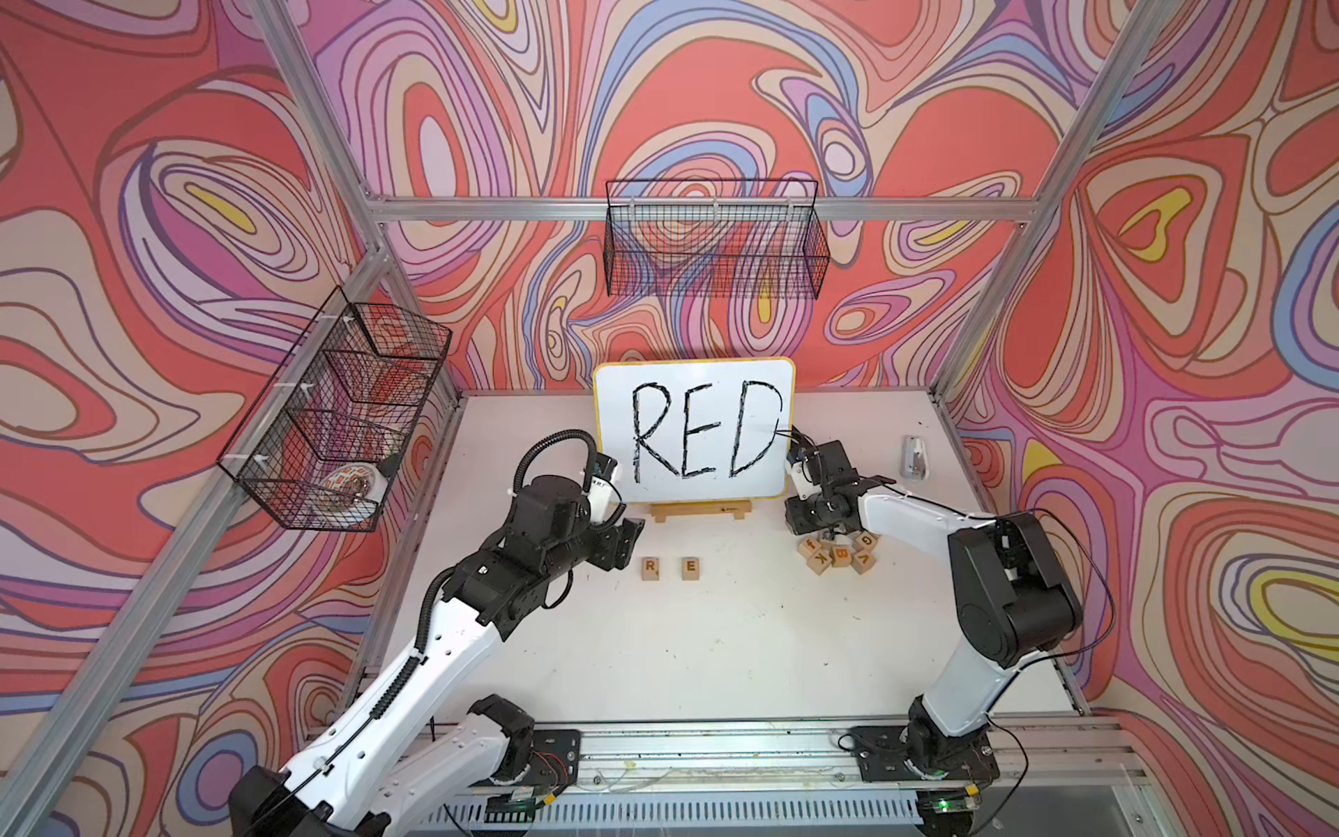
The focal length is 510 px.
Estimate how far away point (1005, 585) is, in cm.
49.0
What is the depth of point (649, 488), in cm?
95.7
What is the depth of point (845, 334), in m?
1.16
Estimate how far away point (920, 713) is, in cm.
67.1
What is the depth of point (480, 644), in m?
0.48
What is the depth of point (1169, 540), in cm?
68.7
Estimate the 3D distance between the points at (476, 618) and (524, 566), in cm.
8.0
